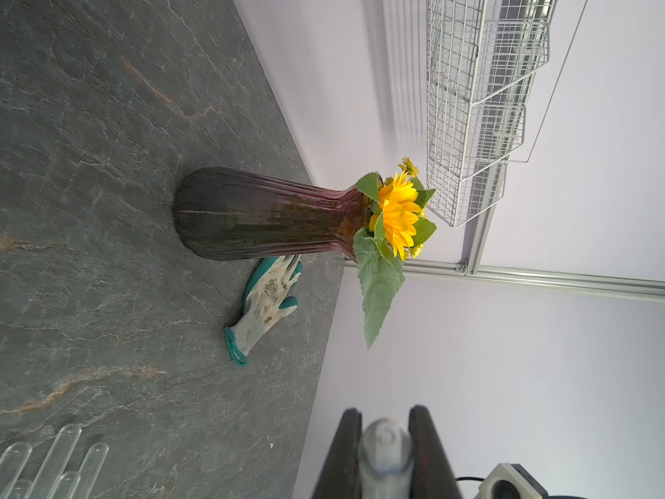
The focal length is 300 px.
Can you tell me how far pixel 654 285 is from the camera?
0.711 metres

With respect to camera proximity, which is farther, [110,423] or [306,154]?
[306,154]

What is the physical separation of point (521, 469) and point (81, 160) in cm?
40.2

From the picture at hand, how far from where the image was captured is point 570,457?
2.059 feet

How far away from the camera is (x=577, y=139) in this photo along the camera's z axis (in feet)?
1.479

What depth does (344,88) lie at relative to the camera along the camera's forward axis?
0.521m

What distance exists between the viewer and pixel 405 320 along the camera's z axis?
0.864 meters

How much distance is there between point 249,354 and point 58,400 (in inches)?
9.82

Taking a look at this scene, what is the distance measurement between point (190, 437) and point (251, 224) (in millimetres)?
259

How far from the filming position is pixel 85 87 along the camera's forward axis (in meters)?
0.270

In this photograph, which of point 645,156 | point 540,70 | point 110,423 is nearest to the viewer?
point 110,423

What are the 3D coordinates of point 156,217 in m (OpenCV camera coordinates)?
(-0.171, -0.030, 0.334)

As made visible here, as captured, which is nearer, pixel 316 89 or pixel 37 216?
pixel 37 216

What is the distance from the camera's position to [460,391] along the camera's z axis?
74.7 cm

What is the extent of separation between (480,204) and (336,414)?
597 mm

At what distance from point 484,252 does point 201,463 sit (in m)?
0.736

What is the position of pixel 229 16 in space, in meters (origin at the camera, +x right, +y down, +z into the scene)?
(-0.125, -0.274, 0.409)

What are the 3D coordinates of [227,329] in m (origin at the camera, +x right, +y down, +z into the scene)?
(-0.136, 0.100, 0.433)

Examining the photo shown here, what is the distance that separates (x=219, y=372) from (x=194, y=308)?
0.345 feet

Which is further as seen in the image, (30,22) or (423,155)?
(423,155)

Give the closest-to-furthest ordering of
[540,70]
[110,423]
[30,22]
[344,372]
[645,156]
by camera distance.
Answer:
[30,22] → [110,423] → [540,70] → [645,156] → [344,372]

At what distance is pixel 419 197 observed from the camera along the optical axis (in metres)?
0.300

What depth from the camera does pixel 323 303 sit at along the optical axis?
2.588ft
